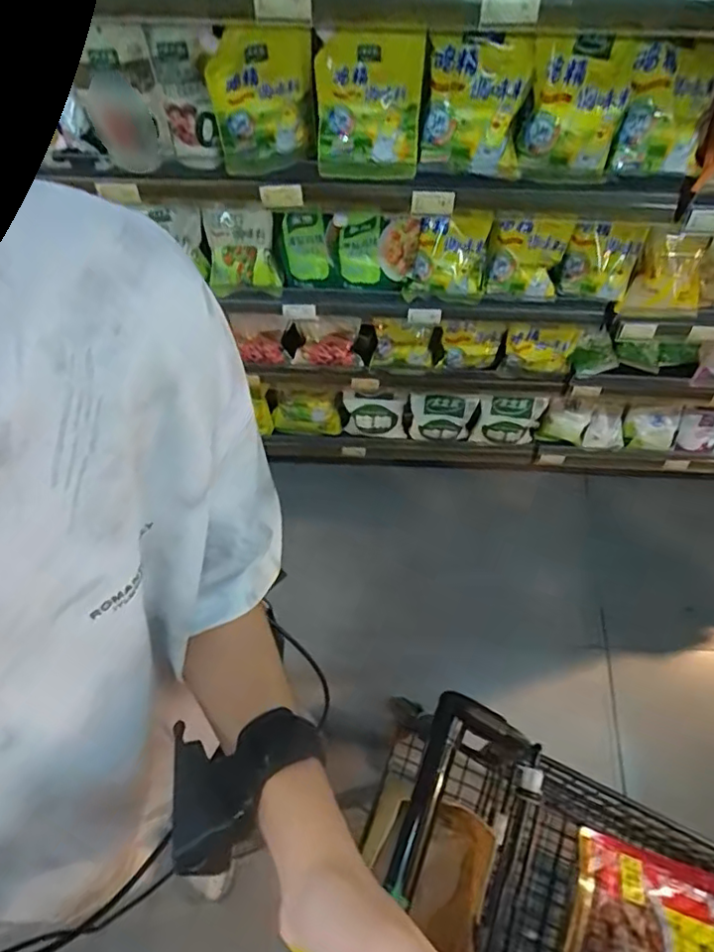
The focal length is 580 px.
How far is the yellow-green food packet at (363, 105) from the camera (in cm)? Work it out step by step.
Edge pixels: (369, 32), (369, 180)
Real size ~ 21.2 cm
Size in the image = 180 - 32 = 148 px
Depth = focal length * real size / size in the image = 580 * 21.2 / 148 = 83.1 cm
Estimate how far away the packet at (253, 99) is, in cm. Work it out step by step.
Edge pixels: (255, 24), (255, 176)
Real size ~ 21.0 cm
Size in the image = 176 - 24 = 152 px
Depth = focal length * real size / size in the image = 580 * 21.0 / 152 = 80.1 cm
